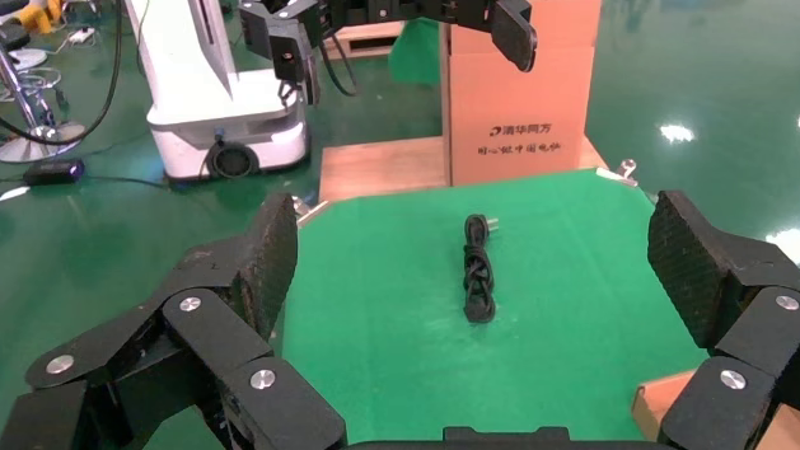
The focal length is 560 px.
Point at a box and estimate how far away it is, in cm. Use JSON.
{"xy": [518, 111], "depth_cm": 145.3}
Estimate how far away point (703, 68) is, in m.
2.49
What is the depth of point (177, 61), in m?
1.90
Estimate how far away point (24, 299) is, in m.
1.59
